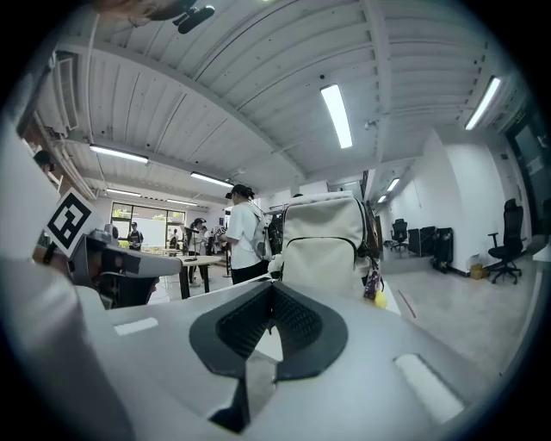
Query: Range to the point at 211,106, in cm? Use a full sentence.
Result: Seen from the camera, the point at 211,106 lies at a depth of 128.8 cm.
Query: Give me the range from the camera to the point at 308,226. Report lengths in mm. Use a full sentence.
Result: Measured from the camera, the point at 308,226 is 457 mm away.
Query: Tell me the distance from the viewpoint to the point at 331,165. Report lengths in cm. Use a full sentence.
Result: The point at 331,165 appears at a camera distance of 329.5 cm.
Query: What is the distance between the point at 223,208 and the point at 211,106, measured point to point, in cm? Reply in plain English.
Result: Straight-line distance, the point at 223,208 to the point at 211,106: 412.0 cm.
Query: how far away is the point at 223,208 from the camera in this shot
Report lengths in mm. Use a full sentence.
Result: The point at 223,208 appears at a camera distance of 5065 mm.
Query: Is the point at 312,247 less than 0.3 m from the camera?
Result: No.
